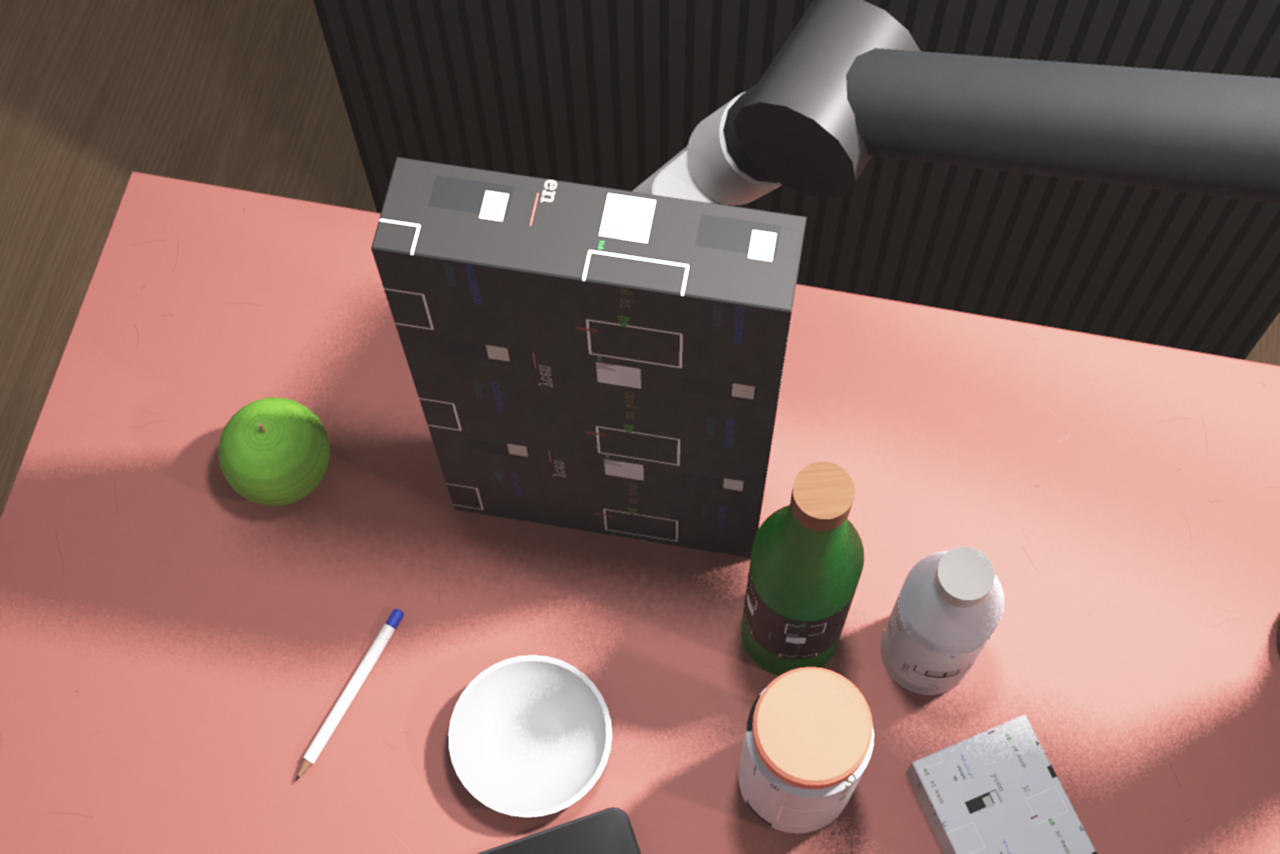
1. I'm checking: the bottle @ (942, 620) further than 40 cm from the camera? Return a boolean.
True
2. Please report the distance between the lens and the spot at pixel (731, 186). Tell me briefly.
Roughly 86.2 cm from the viewpoint.
3. Please determine whether the spot at pixel (1218, 258) is closer to the camera than the box @ (592, 349). Return a boolean.
False
4. hey which is further back, the spot at pixel (729, 19) or the jar @ (804, 749)
Answer in a sentence.
The spot at pixel (729, 19) is further.
